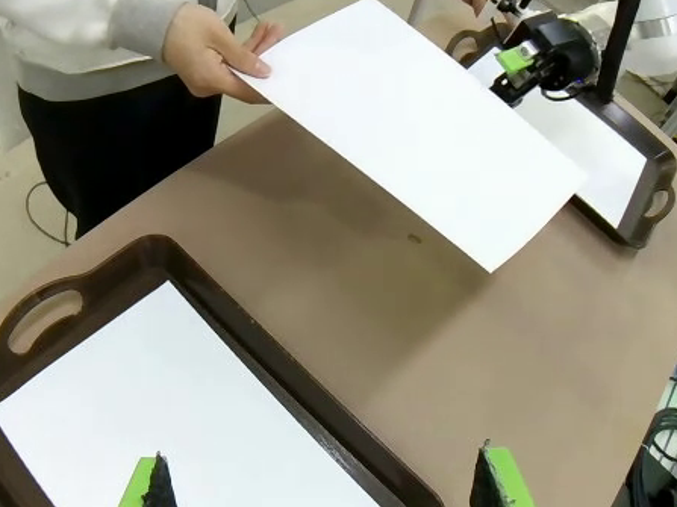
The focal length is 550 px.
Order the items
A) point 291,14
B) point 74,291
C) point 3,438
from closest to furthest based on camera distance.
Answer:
point 3,438
point 74,291
point 291,14

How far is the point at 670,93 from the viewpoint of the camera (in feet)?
7.586

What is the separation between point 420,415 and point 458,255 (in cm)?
19.6

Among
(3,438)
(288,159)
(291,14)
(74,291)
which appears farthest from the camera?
(291,14)

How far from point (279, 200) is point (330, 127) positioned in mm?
151

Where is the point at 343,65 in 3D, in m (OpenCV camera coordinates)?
(0.006, -0.179, 0.502)

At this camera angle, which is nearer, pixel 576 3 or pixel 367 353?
pixel 367 353

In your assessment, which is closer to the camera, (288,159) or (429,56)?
(429,56)

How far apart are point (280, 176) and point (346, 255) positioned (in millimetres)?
120

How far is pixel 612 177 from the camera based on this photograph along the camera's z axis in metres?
0.747

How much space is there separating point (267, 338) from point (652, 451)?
2.021 feet

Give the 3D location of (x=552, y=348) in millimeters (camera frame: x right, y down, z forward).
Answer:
(240, 103, 575)

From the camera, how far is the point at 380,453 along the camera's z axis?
1.482ft

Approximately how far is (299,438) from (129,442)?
0.489 ft

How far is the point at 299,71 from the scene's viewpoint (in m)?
0.487

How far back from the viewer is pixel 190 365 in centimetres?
47.4

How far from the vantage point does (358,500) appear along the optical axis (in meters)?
0.443

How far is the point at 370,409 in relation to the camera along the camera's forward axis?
0.495 metres

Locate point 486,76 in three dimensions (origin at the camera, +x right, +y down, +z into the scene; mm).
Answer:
(229, -274, 797)

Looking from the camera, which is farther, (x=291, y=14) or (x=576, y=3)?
(x=576, y=3)

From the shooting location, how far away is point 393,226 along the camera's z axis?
61.0 centimetres

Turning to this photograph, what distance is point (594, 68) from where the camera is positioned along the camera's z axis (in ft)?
1.809

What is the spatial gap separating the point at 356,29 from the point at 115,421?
440 mm
